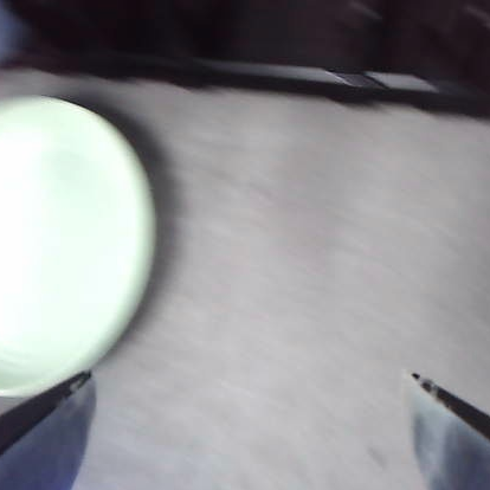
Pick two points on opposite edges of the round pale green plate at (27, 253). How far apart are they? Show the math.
Physical size ≈ 19.9 cm
Opposite edges: (0, 395), (54, 99)
Size in pixels = √((54 − 0)² + (395 − 99)²) = 301 px
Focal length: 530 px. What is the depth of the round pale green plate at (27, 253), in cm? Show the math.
Distance from the camera = focal length × physical size / size in pixels = 530 × 19.9 / 301 = 35.0 cm
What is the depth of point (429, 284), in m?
0.288
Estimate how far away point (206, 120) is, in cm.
35.3
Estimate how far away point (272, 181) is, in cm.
32.9
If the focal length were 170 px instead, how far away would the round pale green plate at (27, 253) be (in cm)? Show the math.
Distance from the camera = focal length × physical size / size in pixels = 170 × 19.9 / 301 = 11.2 cm
